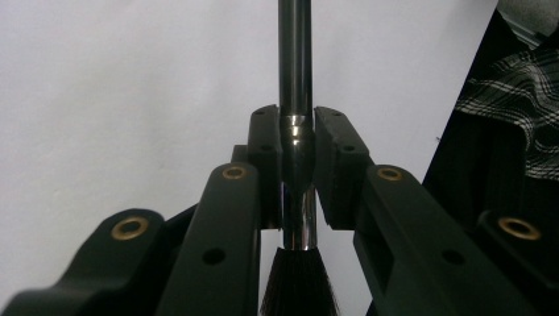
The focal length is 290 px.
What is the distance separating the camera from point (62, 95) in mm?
174

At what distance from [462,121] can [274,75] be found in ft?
0.628

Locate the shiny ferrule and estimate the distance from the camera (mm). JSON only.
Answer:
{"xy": [299, 132], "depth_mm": 94}

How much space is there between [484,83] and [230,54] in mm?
245

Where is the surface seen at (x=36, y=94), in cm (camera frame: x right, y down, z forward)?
(-14.8, -3.9, 17.2)

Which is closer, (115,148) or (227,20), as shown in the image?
(115,148)

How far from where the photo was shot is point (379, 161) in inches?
7.39

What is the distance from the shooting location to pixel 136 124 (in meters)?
0.175

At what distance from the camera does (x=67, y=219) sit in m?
0.155

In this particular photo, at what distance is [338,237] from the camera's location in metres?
0.171

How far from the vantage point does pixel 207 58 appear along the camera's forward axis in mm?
193

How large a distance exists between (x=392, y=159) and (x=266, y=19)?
0.440ft

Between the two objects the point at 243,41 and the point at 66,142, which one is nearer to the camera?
the point at 66,142

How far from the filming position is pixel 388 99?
202mm

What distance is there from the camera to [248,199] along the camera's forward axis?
0.067 meters

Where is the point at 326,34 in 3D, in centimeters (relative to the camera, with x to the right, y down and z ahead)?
(3.4, -9.1, 21.1)

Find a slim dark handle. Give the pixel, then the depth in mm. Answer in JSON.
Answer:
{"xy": [294, 54], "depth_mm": 94}

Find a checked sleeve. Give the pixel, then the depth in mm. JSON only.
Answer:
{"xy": [528, 99], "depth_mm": 239}

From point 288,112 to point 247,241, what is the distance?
0.168 feet

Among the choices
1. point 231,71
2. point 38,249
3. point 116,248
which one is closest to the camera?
point 116,248
